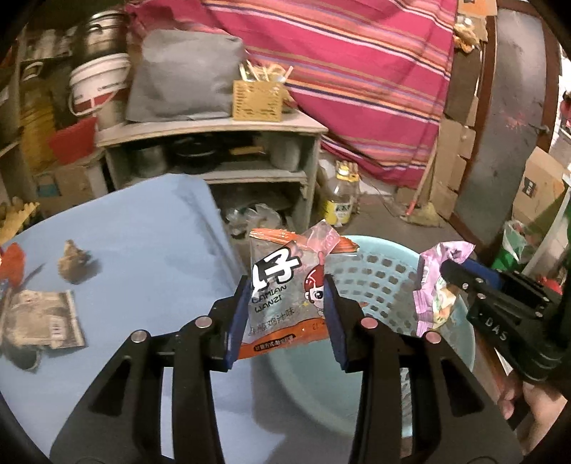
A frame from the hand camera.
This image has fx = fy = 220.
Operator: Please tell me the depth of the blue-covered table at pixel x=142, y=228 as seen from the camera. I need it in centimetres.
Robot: 29.0cm
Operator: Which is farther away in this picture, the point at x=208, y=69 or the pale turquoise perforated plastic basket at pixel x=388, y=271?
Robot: the point at x=208, y=69
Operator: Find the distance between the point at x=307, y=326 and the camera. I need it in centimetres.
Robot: 11.2cm
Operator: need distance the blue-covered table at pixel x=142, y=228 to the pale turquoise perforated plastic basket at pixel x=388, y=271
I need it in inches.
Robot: 14.9in
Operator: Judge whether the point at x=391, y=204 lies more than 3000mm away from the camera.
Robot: nope
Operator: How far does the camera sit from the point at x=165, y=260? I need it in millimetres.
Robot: 248mm
